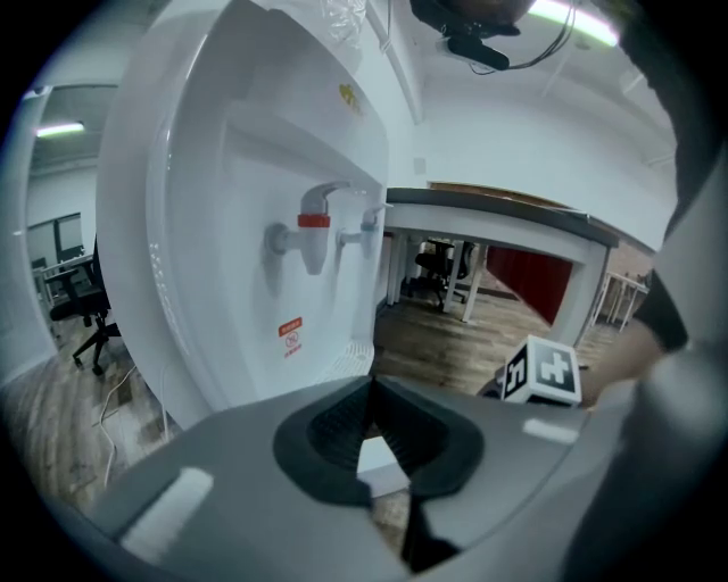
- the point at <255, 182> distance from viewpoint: 11 cm
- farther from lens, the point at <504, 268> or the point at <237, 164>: the point at <504, 268>
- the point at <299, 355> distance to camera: 20 cm
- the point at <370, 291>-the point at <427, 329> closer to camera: the point at <370, 291>
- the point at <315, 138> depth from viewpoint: 11 cm
